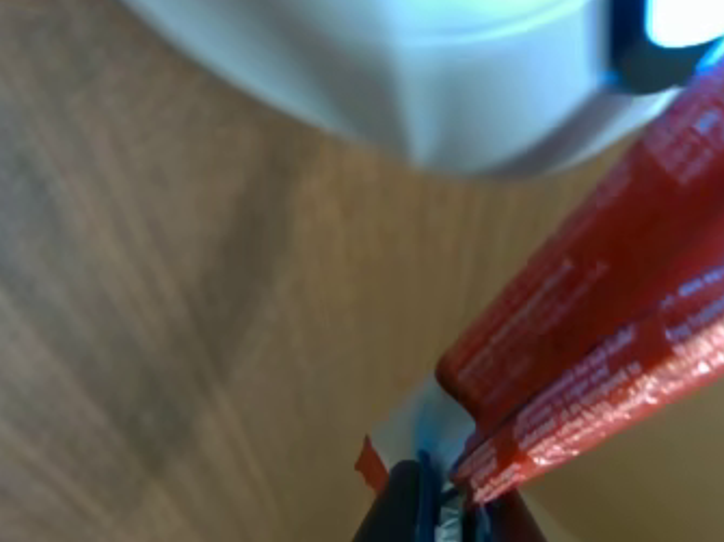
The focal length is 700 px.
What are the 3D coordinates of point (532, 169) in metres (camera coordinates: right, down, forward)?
(0.021, -0.012, 0.083)

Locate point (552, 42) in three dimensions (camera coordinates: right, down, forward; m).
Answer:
(0.018, -0.021, 0.062)

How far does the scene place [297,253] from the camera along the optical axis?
0.595 ft

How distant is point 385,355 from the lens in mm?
274

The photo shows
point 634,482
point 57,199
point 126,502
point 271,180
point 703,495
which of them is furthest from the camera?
point 634,482

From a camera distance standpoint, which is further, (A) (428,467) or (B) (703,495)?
(B) (703,495)

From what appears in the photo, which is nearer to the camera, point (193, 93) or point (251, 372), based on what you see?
point (193, 93)

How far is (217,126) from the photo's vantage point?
0.133 meters

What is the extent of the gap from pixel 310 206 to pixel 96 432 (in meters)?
0.070

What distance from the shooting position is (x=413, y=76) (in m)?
0.067

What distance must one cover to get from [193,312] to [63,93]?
6.8 centimetres

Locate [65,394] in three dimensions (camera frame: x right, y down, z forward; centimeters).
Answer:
(-5.9, 2.5, 15.1)

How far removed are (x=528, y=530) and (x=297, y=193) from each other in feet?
0.354

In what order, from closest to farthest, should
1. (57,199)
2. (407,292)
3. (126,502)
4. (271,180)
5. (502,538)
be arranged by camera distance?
(502,538) < (57,199) < (271,180) < (126,502) < (407,292)

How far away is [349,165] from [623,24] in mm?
114

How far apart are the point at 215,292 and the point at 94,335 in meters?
0.029

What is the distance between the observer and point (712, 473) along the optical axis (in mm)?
440

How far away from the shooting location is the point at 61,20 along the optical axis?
9.9 cm

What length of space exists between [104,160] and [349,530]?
34.5 cm

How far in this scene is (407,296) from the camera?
0.834ft

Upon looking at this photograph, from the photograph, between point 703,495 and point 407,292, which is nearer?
point 407,292

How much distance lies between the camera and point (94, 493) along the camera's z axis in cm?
18.3

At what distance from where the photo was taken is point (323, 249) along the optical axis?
0.623 feet
